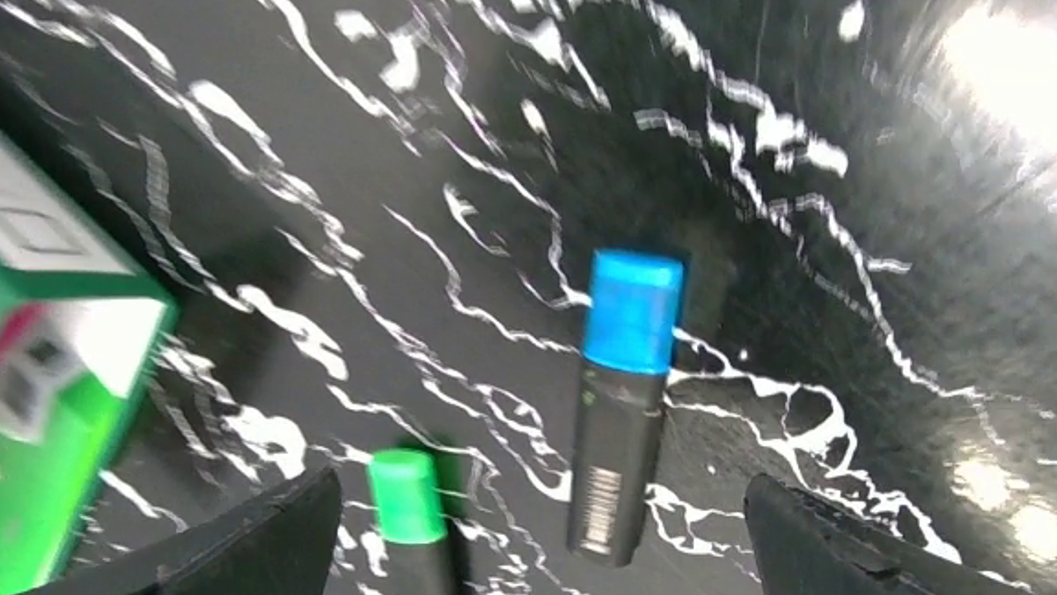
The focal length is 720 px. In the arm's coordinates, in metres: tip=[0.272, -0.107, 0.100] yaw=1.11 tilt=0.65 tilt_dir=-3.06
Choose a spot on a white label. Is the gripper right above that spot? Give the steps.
White label: pixel (19, 217)
Where the gripper would land: (639, 387)
Gap right in the picture ≈ -0.225 m
Gap up in the picture ≈ 0.044 m
Picture right, in the arm's axes = (cos(yaw), sin(yaw)) = (cos(1.11), sin(1.11)) = (0.445, 0.896)
Picture up, in the arm's axes = (-sin(yaw), cos(yaw)) = (-0.896, 0.445)
Move = gap right * picture right + gap up * picture up = -0.225 * (0.445, 0.896) + 0.044 * (-0.896, 0.445) = (-0.140, -0.182) m
Target = tip + move = (0.272, -0.107) + (-0.140, -0.182) = (0.132, -0.289) m
Distance to move = sqrt((-0.140)^2 + (-0.182)^2) = 0.230 m
Lined up (within 0.02 m)? 0.230 >= 0.02, so no
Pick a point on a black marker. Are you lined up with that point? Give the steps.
Black marker: pixel (634, 287)
Where the gripper would land: (639, 387)
Gap right in the picture ≈ -0.003 m
Gap up in the picture ≈ 0.030 m
Picture right, in the arm's axes = (cos(yaw), sin(yaw)) = (cos(1.11), sin(1.11)) = (0.445, 0.896)
Picture up, in the arm's axes = (-sin(yaw), cos(yaw)) = (-0.896, 0.445)
Move = gap right * picture right + gap up * picture up = -0.003 * (0.445, 0.896) + 0.030 * (-0.896, 0.445) = (-0.028, 0.011) m
Target = tip + move = (0.272, -0.107) + (-0.028, 0.011) = (0.244, -0.096) m
Distance to move = sqrt((-0.028)^2 + 0.011^2) = 0.030 m
Lined up (within 0.02 m)? 0.030 >= 0.02, so no
